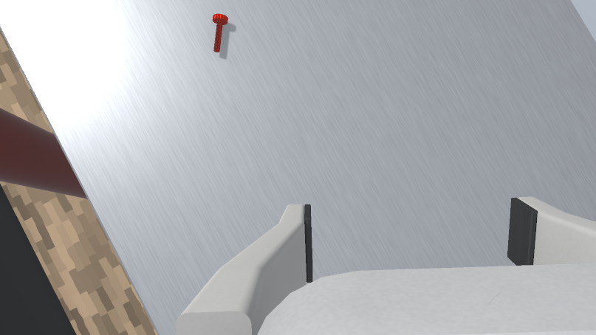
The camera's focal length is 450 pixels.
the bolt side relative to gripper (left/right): Left.
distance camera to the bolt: 43 centimetres.
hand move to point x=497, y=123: Right by 16 centimetres, then up by 0 centimetres, then forward by 31 centimetres.
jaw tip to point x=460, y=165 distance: 31 centimetres.
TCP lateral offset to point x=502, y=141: Right by 16 centimetres.
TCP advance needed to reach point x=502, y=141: 30 centimetres.
